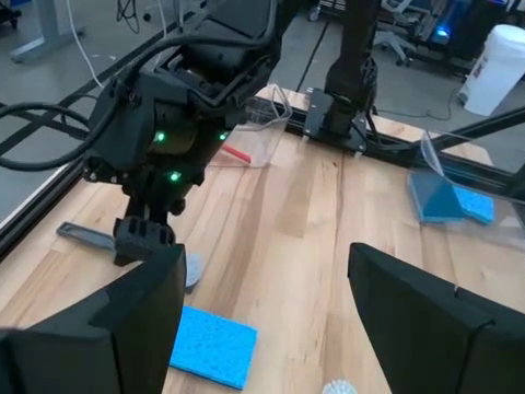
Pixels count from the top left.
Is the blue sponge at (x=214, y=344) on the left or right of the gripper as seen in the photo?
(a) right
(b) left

(b) left

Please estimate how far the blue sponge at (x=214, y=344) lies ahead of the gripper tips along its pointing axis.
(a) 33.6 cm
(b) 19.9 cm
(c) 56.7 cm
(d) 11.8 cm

(b) 19.9 cm

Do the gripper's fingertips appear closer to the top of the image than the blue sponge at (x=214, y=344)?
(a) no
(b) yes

(b) yes

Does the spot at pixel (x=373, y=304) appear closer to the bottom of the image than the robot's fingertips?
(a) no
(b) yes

(b) yes

